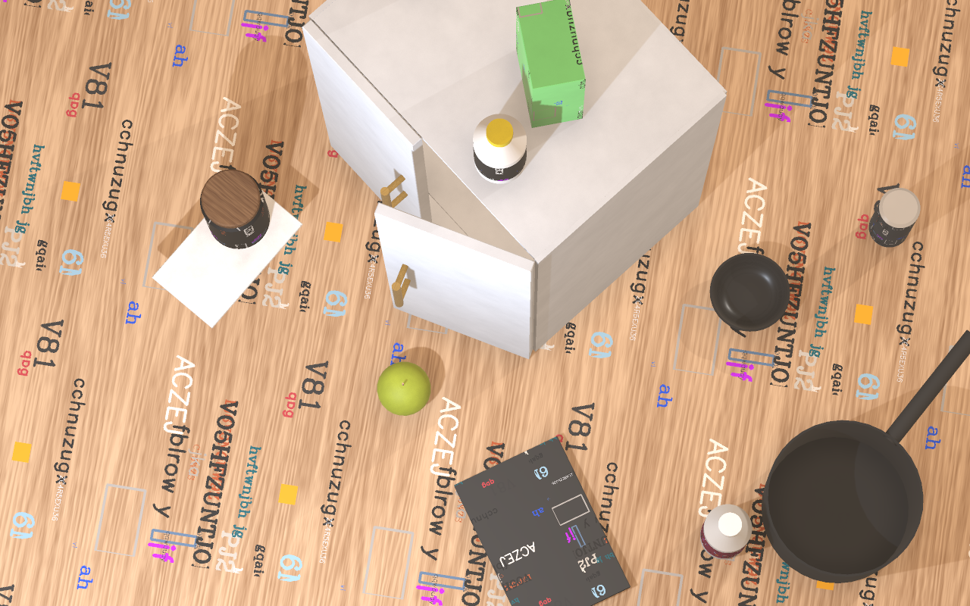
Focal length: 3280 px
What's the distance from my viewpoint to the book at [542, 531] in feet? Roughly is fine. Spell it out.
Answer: Fourteen feet
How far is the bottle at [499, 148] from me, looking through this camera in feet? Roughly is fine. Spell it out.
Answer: Twelve feet
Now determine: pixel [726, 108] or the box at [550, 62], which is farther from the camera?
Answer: Pixel [726, 108]
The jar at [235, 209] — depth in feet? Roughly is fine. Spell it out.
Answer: Fourteen feet
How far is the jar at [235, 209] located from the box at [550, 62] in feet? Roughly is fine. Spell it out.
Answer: Two feet
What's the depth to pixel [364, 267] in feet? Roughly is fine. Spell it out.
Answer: Fourteen feet
